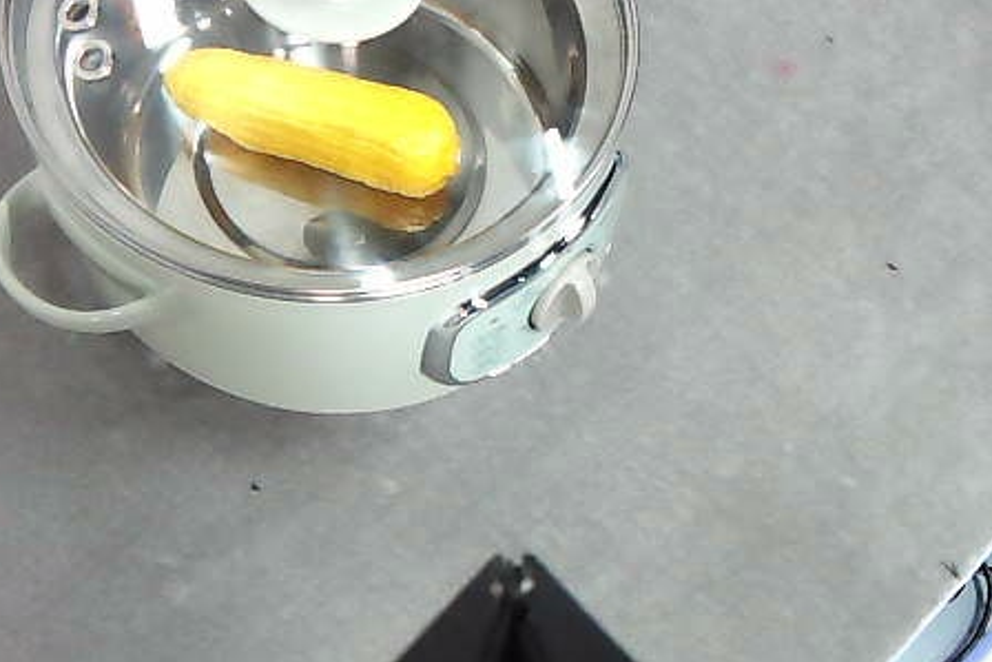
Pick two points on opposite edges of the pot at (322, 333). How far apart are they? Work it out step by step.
Physical size ≈ 21.7 cm
Opposite edges: (23, 133), (618, 133)
Size in the image = 618 − 23 = 595 px
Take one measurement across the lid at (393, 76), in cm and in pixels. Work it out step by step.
Physical size ≈ 23.3 cm
Opposite edges: (7, 76), (634, 76)
Size in the image = 634 − 7 = 627 px
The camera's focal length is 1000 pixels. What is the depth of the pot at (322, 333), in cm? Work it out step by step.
Distance from the camera = focal length × physical size ÷ size in the image = 1000 × 21.7 ÷ 595 = 36.5 cm
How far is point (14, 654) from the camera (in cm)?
42.5
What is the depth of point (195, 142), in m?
0.464
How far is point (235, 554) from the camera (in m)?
0.449
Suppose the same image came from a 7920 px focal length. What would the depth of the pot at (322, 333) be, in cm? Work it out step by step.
Distance from the camera = focal length × physical size ÷ size in the image = 7920 × 21.7 ÷ 595 = 288.8 cm
